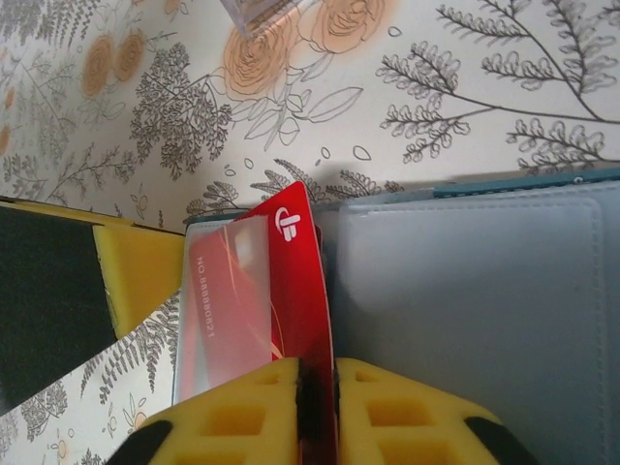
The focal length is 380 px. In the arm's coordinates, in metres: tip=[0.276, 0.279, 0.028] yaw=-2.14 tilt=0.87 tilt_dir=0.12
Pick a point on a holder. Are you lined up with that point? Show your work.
Holder: at (465, 310)
Where the gripper would land if lowered straight down: (317, 376)
Error right in the picture ≈ 0.035 m
Error up in the picture ≈ 0.016 m
Picture right, in the arm's axes = (cos(yaw), sin(yaw)) = (cos(-2.14), sin(-2.14)) = (-0.539, -0.842)
Picture up, in the arm's axes = (-sin(yaw), cos(yaw)) = (0.842, -0.539)
Move = error right × picture right + error up × picture up = 0.035 × (-0.539, -0.842) + 0.016 × (0.842, -0.539) = (-0.005, -0.038) m
Goal = tip + move = (0.276, 0.279) + (-0.005, -0.038) = (0.271, 0.241) m
Distance to move = √((-0.005)² + (-0.038)²) = 0.038 m
Lined up (within 0.02 m)? 0.038 ≥ 0.02, so no
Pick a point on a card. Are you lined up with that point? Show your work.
Card: at (305, 291)
Where the gripper would land if lowered straight down: (317, 376)
Error right in the picture ≈ -0.001 m
Error up in the picture ≈ 0.022 m
Picture right, in the arm's axes = (cos(yaw), sin(yaw)) = (cos(-2.14), sin(-2.14)) = (-0.539, -0.842)
Picture up, in the arm's axes = (-sin(yaw), cos(yaw)) = (0.842, -0.539)
Move = error right × picture right + error up × picture up = -0.001 × (-0.539, -0.842) + 0.022 × (0.842, -0.539) = (0.019, -0.011) m
Goal = tip + move = (0.276, 0.279) + (0.019, -0.011) = (0.295, 0.268) m
Distance to move = √(0.019² + (-0.011)²) = 0.022 m
Lined up (within 0.02 m)? 0.022 ≥ 0.02, so no
